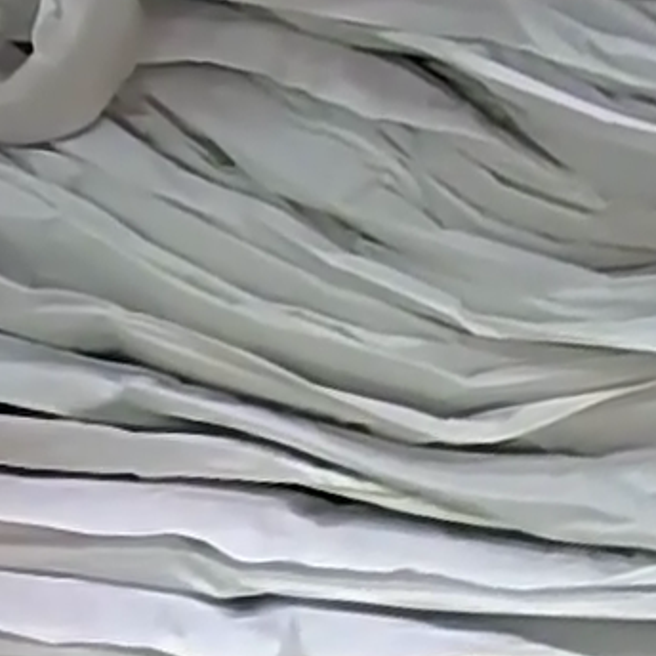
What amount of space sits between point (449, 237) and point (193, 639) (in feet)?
0.588

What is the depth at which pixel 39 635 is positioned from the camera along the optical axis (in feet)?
1.324

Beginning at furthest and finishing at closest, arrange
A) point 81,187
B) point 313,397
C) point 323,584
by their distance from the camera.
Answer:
point 81,187, point 313,397, point 323,584

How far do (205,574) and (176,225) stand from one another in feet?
0.498

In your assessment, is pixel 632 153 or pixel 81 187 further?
pixel 81 187

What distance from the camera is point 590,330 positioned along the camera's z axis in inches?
17.86

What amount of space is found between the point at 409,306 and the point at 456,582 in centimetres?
10.4

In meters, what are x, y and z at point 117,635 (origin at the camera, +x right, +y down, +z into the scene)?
(-0.064, 0.093, 0.403)

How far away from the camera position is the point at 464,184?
498 mm

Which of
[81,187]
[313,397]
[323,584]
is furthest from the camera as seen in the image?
[81,187]

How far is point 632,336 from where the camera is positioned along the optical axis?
17.50 inches

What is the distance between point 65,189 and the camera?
54.1 cm

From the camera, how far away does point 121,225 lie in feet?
1.726

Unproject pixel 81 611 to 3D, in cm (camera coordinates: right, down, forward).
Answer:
(-7.8, 8.9, 41.7)

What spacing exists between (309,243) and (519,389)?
100 mm

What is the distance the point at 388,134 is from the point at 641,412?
0.147 metres

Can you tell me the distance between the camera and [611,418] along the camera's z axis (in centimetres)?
45.4

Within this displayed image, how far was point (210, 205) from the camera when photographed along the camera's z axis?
0.514 metres

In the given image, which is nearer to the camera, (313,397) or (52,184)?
(313,397)

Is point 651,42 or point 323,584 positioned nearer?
point 323,584

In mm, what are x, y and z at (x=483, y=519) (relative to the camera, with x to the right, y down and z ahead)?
(52, 64, 443)

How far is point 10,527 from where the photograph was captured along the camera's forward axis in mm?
431

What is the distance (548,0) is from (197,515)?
0.781 ft
